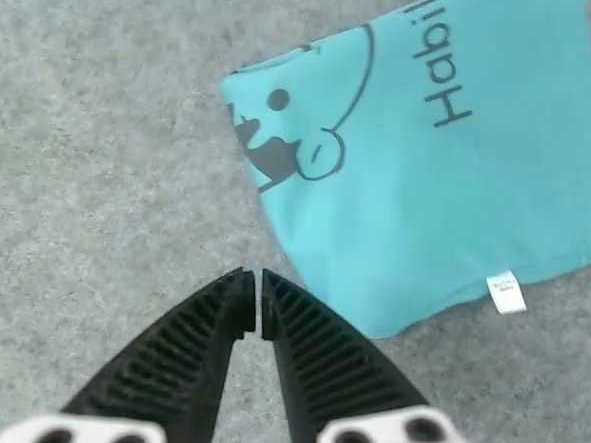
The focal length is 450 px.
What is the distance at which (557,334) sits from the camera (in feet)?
0.843

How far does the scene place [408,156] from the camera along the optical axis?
22.6 centimetres

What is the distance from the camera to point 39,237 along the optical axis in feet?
0.760

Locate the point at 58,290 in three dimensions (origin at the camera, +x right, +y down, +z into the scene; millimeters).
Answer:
(-124, 36, 235)

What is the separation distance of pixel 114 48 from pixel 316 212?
0.129 metres

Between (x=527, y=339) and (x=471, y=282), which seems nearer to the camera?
(x=471, y=282)

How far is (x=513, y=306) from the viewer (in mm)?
217

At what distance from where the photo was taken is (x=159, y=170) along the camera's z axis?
232 mm

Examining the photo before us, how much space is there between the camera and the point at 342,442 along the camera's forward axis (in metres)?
0.075

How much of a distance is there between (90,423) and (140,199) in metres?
0.172

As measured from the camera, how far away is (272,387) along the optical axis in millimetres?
249

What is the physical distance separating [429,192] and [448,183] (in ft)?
0.033

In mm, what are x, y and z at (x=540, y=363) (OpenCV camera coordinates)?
(136, 79, 258)

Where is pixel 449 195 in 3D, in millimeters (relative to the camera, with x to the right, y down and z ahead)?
(76, -13, 226)

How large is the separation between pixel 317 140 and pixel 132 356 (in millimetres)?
152

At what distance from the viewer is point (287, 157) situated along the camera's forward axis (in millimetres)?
221

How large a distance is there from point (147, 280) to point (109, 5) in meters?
0.139

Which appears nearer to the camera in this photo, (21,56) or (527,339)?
(21,56)

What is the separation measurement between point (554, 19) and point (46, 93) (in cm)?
24.7

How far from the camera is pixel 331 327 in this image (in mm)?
107

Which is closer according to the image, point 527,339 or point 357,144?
point 357,144
